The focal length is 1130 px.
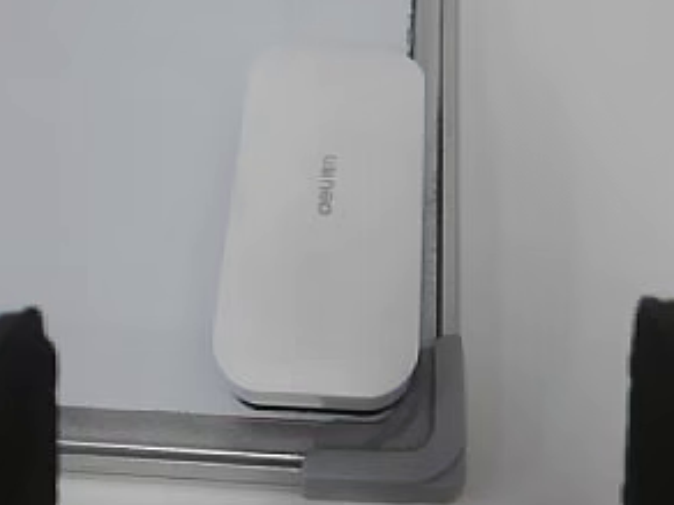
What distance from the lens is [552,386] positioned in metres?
0.363

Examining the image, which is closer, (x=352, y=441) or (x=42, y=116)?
(x=352, y=441)

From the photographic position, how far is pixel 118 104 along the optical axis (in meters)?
0.415

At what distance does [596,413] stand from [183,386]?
5.06 inches

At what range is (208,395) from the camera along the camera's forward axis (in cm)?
35.5

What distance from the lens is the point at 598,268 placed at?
0.385 metres

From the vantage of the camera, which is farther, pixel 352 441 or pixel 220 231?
pixel 220 231

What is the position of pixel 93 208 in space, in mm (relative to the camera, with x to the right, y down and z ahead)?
(-84, -15, 391)

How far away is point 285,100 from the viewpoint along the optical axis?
0.401 metres

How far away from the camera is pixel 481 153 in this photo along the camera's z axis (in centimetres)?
41.1

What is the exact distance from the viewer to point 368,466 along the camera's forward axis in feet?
1.108

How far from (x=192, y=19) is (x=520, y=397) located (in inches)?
7.62

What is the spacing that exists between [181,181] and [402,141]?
0.079 metres

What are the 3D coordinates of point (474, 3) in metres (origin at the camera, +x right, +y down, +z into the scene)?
(0.056, -0.101, 0.450)

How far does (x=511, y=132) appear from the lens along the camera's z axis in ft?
1.364

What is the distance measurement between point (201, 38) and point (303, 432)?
0.167 metres

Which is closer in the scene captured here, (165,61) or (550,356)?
(550,356)

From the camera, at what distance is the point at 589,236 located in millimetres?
392

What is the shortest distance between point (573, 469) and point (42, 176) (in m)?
0.203

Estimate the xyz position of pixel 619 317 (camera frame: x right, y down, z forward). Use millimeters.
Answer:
(93, 21, 376)

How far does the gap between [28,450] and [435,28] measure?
1.132 ft
